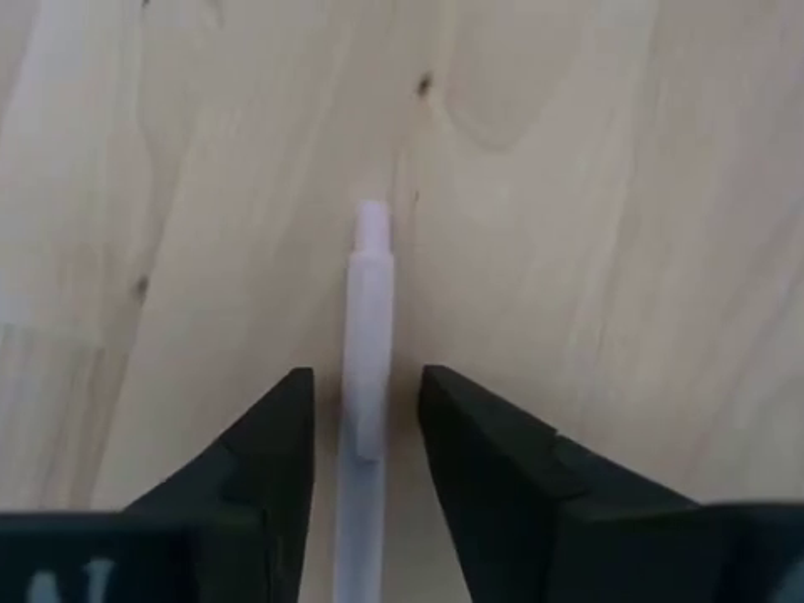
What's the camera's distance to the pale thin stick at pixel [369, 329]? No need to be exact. approx. 11 cm
